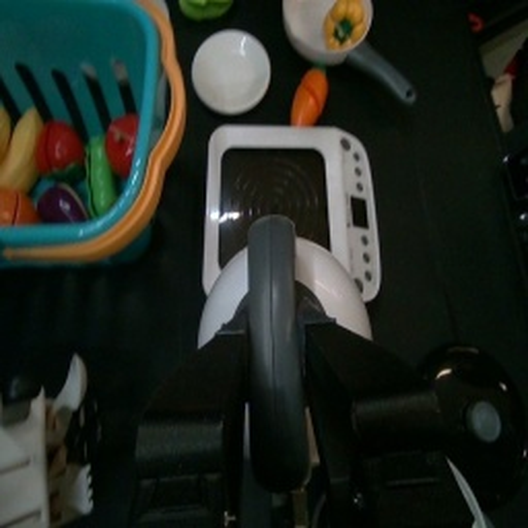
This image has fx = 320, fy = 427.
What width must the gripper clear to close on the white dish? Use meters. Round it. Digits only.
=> 0.10
